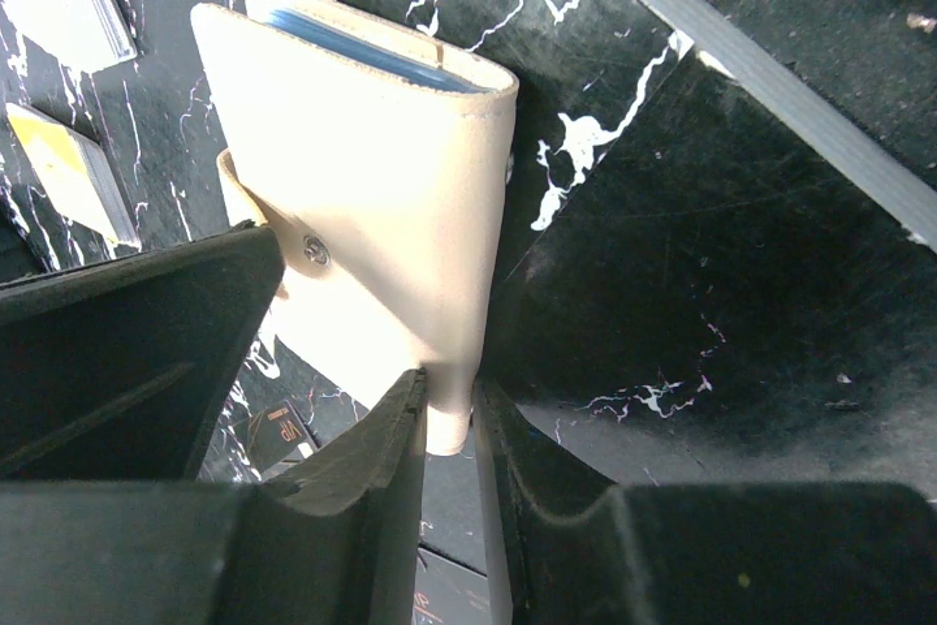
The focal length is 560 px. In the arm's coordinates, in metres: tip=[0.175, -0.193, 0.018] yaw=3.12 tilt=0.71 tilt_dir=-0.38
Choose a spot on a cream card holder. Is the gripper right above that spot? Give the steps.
Cream card holder: pixel (362, 163)
Where the gripper would land: (448, 384)
Gap right in the picture ≈ -0.011 m
Gap up in the picture ≈ 0.062 m
Picture right, in the arm's axes = (cos(yaw), sin(yaw)) = (cos(3.12), sin(3.12)) = (-1.000, 0.022)
Picture up, in the arm's axes = (-sin(yaw), cos(yaw)) = (-0.022, -1.000)
Move = gap right × picture right + gap up × picture up = -0.011 × (-1.000, 0.022) + 0.062 × (-0.022, -1.000) = (0.010, -0.062) m
New position = tip + move = (0.175, -0.193) + (0.010, -0.062) = (0.185, -0.255) m
Distance to move = √(0.010² + (-0.062)²) = 0.063 m
Lined up (within 0.02 m)? 0.063 ≥ 0.02, so no
